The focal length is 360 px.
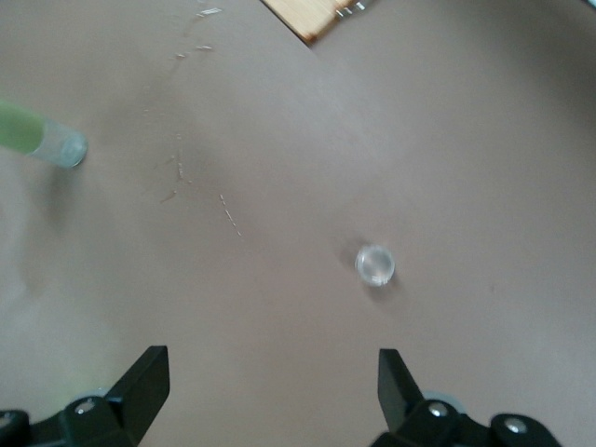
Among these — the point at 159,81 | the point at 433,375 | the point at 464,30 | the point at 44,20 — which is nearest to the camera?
the point at 433,375

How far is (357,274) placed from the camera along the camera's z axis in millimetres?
518

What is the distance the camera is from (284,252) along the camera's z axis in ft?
1.808

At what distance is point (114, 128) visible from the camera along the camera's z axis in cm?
66.9

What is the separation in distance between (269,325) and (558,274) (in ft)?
1.289

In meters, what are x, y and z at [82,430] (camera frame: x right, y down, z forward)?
(-0.057, 0.053, 0.093)

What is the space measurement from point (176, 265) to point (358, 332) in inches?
12.34

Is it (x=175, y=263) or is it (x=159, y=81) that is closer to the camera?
(x=175, y=263)

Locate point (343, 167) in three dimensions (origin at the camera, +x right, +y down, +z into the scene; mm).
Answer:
(65, -88, 543)

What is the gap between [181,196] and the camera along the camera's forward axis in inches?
24.09

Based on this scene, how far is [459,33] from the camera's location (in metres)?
0.522

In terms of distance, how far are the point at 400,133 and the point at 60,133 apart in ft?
1.900

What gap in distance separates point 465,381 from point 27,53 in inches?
39.80

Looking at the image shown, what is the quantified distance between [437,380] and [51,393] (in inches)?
25.33

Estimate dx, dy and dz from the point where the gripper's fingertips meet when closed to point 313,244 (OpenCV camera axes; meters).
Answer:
(0.031, -0.031, 0.377)

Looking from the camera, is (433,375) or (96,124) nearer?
(433,375)

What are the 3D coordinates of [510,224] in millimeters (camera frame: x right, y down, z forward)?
(278, -1, 472)

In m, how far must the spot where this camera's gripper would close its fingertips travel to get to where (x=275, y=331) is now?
0.389

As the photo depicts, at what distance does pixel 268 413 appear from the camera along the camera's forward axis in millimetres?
524

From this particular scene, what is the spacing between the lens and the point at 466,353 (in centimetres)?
46.7

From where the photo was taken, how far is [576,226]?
0.452m

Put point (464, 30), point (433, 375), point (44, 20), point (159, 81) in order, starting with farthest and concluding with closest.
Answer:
1. point (44, 20)
2. point (159, 81)
3. point (464, 30)
4. point (433, 375)

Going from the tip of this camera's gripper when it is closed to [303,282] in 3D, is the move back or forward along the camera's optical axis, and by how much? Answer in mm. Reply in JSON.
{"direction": "forward", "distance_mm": 374}

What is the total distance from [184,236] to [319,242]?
230 mm

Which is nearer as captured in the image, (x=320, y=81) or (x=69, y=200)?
(x=320, y=81)

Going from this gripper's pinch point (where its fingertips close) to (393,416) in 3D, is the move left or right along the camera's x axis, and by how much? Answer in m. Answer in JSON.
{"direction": "right", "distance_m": 0.044}

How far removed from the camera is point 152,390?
133mm
